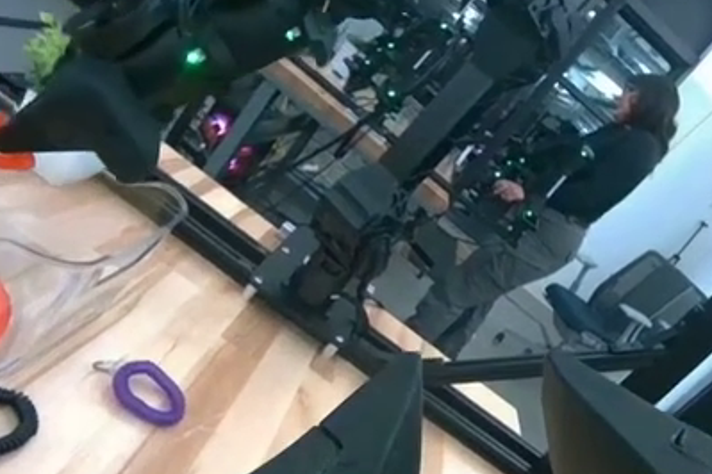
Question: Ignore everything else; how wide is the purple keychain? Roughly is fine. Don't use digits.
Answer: four centimetres

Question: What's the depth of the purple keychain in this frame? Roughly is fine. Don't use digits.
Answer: forty-three centimetres

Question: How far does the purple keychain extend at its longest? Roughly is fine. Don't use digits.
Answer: six centimetres

